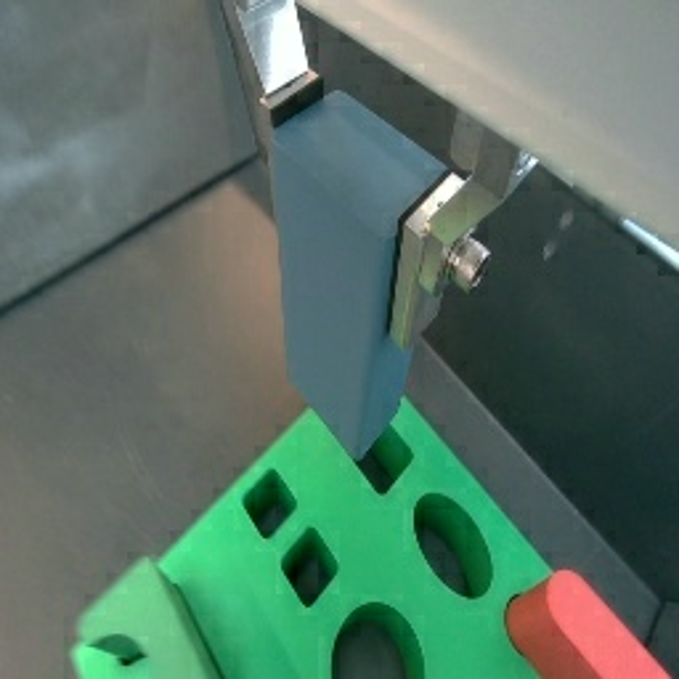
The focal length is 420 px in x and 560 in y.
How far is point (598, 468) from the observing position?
1.004 ft

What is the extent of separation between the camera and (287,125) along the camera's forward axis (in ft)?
0.437

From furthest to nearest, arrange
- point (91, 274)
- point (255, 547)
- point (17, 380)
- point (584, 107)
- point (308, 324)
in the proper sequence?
point (91, 274) > point (17, 380) > point (255, 547) > point (308, 324) > point (584, 107)

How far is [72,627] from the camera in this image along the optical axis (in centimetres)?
27.0

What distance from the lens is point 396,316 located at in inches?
5.34

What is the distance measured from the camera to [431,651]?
0.233m

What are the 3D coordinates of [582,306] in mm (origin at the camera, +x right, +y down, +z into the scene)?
(174, -17, 285)

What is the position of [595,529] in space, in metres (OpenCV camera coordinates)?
(0.205, 0.111, 0.318)

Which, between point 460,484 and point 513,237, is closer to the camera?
point 460,484

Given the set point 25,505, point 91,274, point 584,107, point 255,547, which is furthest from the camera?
point 91,274

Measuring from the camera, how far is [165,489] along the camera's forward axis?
1.032 feet

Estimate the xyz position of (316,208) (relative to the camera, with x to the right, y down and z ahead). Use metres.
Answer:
(-0.005, -0.031, 0.130)

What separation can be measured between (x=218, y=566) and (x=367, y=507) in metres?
0.095

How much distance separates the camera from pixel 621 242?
259mm

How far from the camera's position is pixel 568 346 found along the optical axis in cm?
29.9

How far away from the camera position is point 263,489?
0.930ft

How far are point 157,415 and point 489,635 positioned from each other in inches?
10.61

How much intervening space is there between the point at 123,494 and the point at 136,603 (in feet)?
0.454

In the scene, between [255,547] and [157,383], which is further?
[157,383]

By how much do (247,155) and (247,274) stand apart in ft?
0.450

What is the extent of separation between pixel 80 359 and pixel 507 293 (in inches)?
14.21

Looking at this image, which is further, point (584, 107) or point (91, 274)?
point (91, 274)

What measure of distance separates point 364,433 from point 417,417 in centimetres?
12.7
